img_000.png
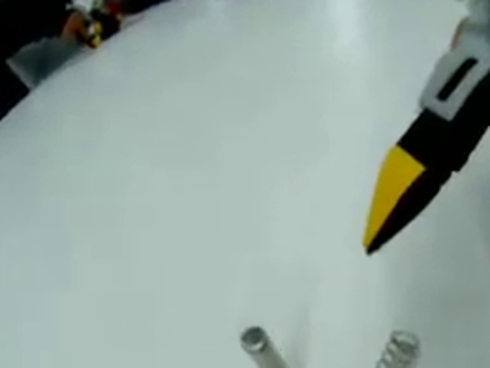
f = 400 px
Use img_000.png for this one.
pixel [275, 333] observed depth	22.0 cm
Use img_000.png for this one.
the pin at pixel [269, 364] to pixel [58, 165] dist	47.5 cm
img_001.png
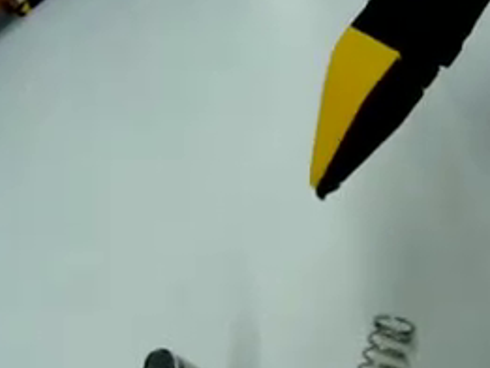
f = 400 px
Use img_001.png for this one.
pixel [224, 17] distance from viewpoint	37.6 cm
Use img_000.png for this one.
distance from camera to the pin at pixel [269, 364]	16.0 cm
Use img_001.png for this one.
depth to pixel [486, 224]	14.6 cm
